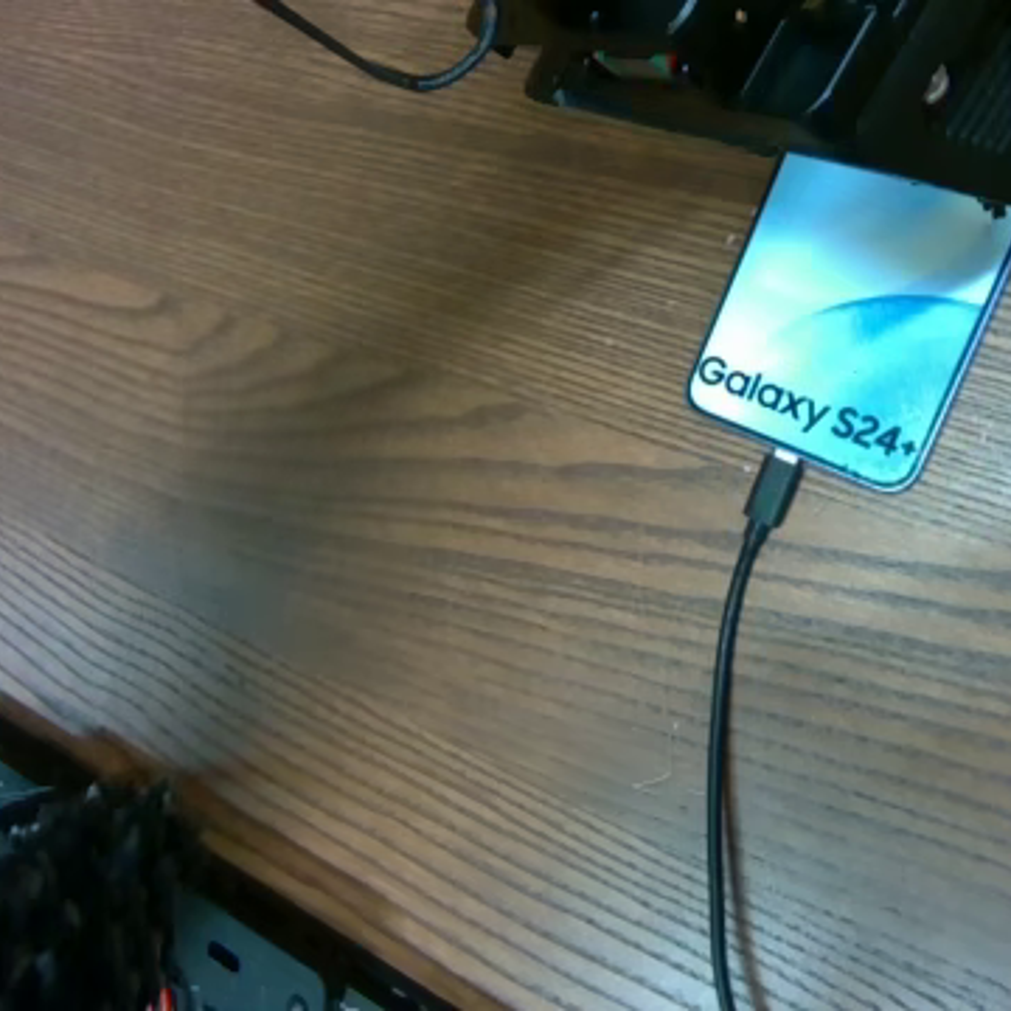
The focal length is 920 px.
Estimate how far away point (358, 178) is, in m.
0.349
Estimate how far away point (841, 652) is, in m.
0.270
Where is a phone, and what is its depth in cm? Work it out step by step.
Position in the image: (877, 256)
Endpoints: (750, 235), (979, 336)
Size in the image = sqrt((979 - 750)**2 + (336 - 235)**2) = 250 px
True size ~ 7.5 cm
Depth = focal length * true size / size in the image = 920 * 7.5 / 250 = 27.6 cm
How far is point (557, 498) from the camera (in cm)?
30.9
